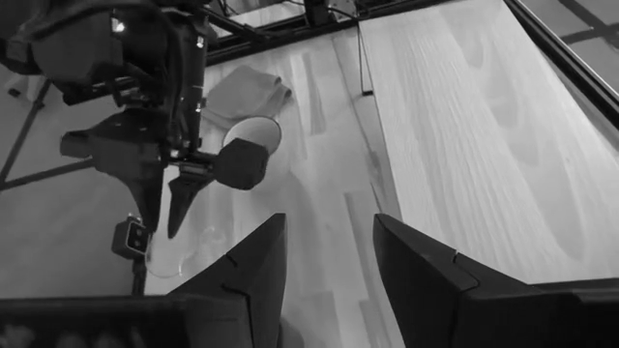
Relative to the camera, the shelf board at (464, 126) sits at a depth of 33.2 cm.
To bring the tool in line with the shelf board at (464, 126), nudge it right.
